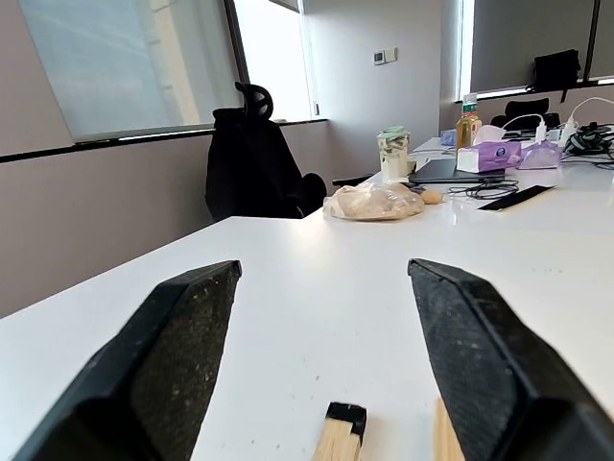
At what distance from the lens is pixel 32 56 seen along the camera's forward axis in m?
0.879

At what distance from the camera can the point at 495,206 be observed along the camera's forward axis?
55.6 cm

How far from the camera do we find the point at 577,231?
41.6 centimetres

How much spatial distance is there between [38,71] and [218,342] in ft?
4.308

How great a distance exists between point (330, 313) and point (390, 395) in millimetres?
111

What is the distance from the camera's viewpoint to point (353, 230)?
53.0cm

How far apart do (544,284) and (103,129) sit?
1.434 meters

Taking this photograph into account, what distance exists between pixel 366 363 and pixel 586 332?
18.6cm

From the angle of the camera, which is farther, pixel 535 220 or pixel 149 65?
pixel 149 65

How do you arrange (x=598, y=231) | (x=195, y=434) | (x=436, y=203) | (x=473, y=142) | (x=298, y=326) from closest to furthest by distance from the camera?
(x=195, y=434) → (x=298, y=326) → (x=598, y=231) → (x=436, y=203) → (x=473, y=142)

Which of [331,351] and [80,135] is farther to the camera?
[80,135]

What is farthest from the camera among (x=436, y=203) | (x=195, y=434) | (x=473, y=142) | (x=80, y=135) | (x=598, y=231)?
(x=80, y=135)

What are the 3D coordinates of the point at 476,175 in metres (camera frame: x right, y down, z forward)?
(0.404, -0.187, 0.740)

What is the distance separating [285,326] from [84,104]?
4.205ft

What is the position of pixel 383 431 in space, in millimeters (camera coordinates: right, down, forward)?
(43, 117, 187)

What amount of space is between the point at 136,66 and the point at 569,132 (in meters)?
1.661

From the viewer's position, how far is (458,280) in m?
0.070

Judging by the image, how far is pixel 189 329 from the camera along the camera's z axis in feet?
0.221

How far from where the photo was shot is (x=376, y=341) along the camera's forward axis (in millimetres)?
262

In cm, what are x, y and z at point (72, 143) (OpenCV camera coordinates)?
(-83.5, -36.1, 99.5)

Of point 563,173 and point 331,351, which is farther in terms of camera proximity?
point 563,173

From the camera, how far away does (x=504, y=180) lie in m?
0.712

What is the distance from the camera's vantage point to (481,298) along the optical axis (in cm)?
6.4
